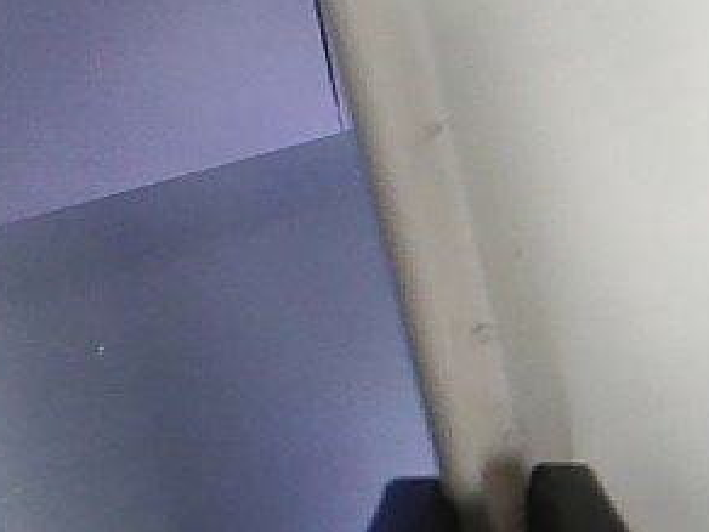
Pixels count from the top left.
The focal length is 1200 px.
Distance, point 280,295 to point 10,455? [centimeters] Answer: 26.5 cm
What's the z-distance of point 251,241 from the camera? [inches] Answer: 41.5 in
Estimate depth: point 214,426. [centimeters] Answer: 105.3 cm
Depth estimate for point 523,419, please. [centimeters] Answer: 12.8 cm
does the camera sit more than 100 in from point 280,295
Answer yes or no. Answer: No
